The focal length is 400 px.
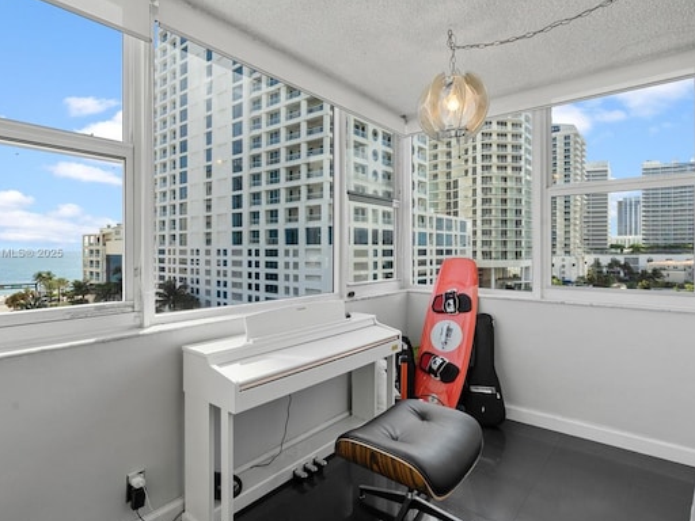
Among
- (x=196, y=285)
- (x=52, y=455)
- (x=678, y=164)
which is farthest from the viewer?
(x=678, y=164)

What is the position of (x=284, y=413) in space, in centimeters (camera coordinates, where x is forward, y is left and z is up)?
(244, 40, -94)

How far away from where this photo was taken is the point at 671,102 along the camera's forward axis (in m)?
2.71

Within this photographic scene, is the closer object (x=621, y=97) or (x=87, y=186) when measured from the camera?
(x=87, y=186)

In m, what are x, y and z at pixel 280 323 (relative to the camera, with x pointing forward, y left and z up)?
(2.17, 0.38, -0.35)

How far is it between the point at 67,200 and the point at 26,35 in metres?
0.67

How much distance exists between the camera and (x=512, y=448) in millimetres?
2741

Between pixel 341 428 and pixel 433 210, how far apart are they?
2092mm

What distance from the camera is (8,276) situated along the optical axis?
59.2 inches

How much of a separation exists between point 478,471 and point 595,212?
1.97 metres

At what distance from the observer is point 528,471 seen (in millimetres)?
2467

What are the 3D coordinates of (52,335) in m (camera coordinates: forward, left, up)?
(1.55, 1.21, -0.31)

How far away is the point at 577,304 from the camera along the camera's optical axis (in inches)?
116

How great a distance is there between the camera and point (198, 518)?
1816 mm

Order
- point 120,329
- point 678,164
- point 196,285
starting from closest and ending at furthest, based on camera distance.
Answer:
point 120,329
point 196,285
point 678,164

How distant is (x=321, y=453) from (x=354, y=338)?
774 millimetres

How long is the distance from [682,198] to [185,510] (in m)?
3.44

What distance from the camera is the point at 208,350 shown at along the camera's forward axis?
1829 mm

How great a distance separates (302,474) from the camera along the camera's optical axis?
2310 mm

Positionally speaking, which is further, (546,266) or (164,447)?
(546,266)

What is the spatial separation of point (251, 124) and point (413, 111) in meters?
1.74

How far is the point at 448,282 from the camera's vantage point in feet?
11.2
